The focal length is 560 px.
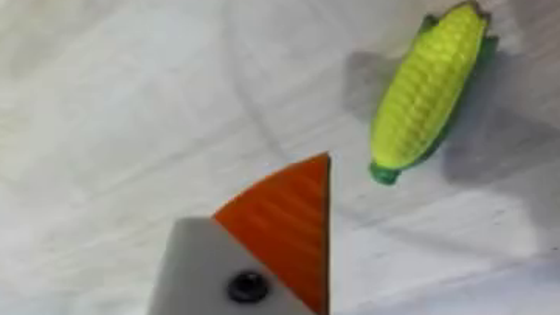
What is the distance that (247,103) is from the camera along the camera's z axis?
32.6 cm

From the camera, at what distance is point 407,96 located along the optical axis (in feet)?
0.83

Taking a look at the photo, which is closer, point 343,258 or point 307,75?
point 307,75

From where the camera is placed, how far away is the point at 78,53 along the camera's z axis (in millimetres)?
367

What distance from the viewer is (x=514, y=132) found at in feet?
0.87

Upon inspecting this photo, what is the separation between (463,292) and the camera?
1.025 feet

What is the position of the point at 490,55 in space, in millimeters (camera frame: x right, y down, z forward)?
(99, -48, 256)

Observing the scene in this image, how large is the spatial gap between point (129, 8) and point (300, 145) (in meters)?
0.13

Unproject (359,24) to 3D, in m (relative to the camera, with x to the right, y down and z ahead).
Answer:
(0.040, -0.067, 0.280)

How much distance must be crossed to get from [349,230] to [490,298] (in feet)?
0.28

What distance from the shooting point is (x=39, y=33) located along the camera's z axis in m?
0.37

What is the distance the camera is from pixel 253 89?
32.1 cm

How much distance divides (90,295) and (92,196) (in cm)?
9.3

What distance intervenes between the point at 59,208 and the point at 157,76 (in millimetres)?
149

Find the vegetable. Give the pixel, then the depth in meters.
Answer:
(428,90), 0.246 meters

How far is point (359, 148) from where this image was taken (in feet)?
1.00

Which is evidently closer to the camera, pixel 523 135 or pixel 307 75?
pixel 523 135
